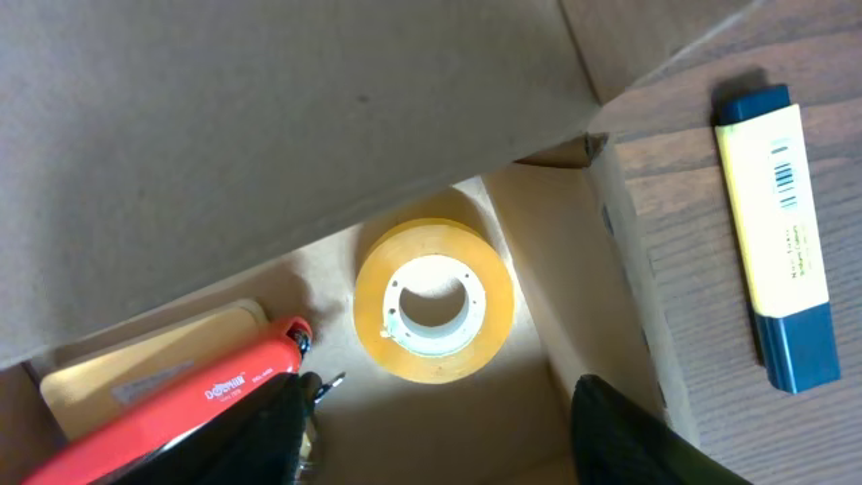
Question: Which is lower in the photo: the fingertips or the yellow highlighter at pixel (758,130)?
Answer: the fingertips

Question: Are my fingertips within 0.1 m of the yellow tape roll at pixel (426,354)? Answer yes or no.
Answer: yes

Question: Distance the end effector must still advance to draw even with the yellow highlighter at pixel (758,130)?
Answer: approximately 8.0 cm

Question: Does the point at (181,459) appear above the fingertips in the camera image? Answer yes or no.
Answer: no

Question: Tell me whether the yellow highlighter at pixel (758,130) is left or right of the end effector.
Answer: right

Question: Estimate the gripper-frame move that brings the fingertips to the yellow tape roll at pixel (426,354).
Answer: 0.2 cm to the left, 2.9 cm down, 4.8 cm forward

